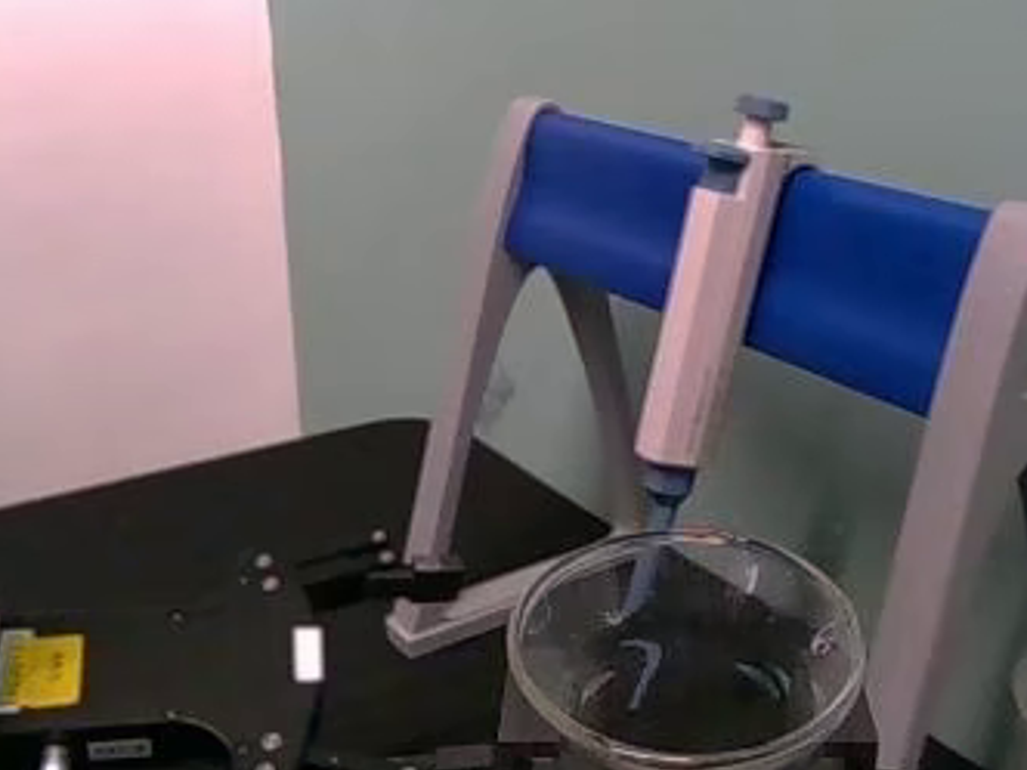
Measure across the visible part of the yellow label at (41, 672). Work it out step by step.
Real span ≈ 2.3 cm
Opposite edges: (1, 672), (81, 672)
Span in pixels = 81 - 1 = 80 px
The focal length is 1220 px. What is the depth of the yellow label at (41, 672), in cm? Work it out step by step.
Distance from the camera = focal length * real span / span in pixels = 1220 * 2.3 / 80 = 35.1 cm
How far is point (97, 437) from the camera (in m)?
1.071
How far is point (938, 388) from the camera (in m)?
0.378
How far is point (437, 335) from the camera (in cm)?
88.9
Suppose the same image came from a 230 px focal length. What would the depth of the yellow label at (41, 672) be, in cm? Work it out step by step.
Distance from the camera = focal length * real span / span in pixels = 230 * 2.3 / 80 = 6.6 cm
